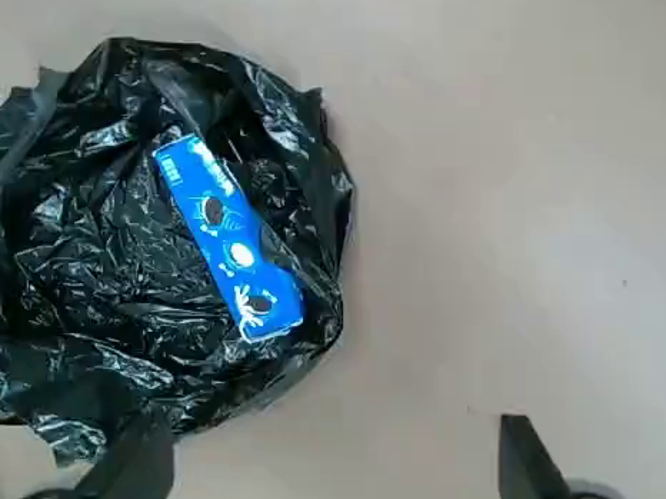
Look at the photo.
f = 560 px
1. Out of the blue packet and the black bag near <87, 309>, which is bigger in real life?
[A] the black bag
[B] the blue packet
A
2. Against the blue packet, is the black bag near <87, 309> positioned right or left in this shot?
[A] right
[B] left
B
